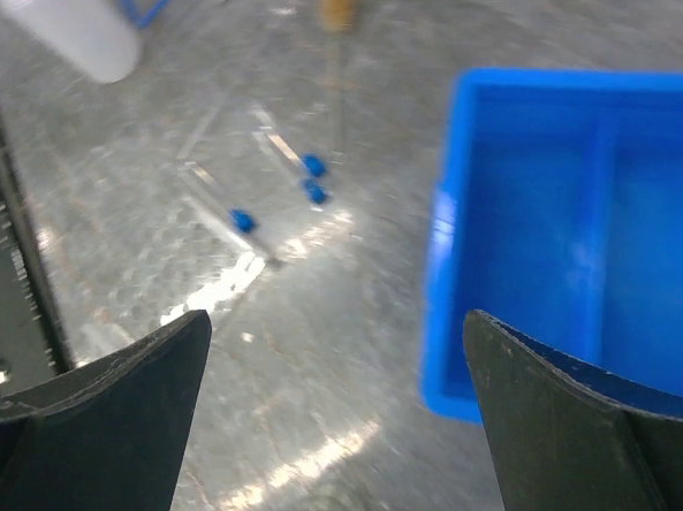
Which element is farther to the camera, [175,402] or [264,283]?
[264,283]

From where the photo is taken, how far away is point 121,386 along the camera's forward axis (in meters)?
0.09

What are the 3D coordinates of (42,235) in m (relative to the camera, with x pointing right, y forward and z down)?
(-0.271, 0.404, -0.018)

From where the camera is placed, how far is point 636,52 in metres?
0.33

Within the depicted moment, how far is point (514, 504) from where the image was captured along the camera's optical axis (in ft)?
0.35

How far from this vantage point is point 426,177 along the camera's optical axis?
1.132ft

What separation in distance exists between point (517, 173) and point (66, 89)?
1.364 ft

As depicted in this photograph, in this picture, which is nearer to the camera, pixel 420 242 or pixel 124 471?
pixel 124 471

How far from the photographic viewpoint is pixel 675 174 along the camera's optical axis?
30.4 cm

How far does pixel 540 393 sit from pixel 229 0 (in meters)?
0.43

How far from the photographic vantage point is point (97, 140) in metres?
0.41

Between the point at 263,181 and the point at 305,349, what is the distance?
14.0cm

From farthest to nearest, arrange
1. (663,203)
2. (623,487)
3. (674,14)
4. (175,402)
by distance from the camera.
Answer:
(674,14), (663,203), (175,402), (623,487)

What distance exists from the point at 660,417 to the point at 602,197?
0.26m

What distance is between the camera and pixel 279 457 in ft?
1.08

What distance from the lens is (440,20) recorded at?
1.196 feet

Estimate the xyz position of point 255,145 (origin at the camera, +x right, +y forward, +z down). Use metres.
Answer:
(-0.072, 0.378, -0.092)

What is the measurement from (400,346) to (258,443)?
12.9 cm

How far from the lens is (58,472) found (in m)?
0.07

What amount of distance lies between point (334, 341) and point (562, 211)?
18.9cm

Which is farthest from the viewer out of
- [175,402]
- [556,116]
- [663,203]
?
[663,203]

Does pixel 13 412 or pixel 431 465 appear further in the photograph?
pixel 431 465

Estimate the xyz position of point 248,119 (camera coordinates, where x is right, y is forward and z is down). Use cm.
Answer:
(-7.9, 38.3, -11.6)
